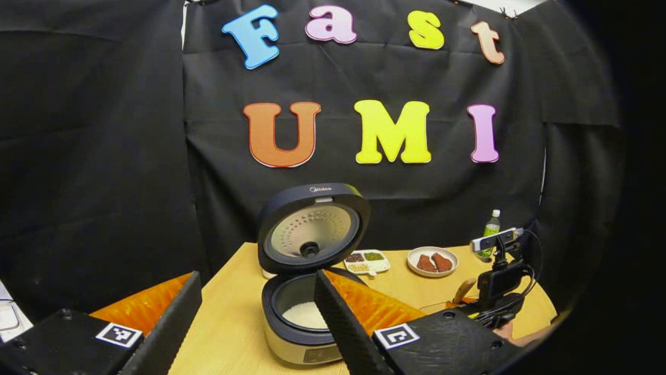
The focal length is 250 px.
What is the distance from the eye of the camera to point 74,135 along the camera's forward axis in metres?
0.407

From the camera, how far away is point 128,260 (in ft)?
2.069

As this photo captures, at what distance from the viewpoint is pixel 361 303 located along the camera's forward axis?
11.4 cm

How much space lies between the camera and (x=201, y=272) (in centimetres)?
98.2

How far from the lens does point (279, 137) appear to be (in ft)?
3.067

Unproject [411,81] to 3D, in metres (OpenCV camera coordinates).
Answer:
(0.353, -0.479, 0.905)

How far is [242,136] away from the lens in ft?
3.006

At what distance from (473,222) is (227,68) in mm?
1305

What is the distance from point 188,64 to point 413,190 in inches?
44.32

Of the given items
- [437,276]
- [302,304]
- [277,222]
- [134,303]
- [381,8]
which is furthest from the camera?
[381,8]

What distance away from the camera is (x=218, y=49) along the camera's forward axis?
806mm

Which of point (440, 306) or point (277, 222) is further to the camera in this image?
point (440, 306)

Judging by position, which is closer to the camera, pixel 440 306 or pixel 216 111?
pixel 440 306

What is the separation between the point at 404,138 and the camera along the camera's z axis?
95.6 centimetres

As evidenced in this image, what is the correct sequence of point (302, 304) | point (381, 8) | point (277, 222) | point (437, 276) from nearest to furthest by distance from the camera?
point (277, 222)
point (302, 304)
point (437, 276)
point (381, 8)

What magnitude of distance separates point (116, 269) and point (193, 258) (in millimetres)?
383

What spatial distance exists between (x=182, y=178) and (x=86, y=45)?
2.379 ft

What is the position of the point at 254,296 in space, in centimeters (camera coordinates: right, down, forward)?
(-18.9, 33.4, 57.4)

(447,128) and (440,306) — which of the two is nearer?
(440,306)

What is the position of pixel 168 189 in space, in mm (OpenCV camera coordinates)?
(-631, 20, 801)

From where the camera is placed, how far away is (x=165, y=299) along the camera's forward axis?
9.0 cm

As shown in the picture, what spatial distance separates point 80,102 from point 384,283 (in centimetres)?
112.7

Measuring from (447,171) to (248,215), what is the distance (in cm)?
86.7
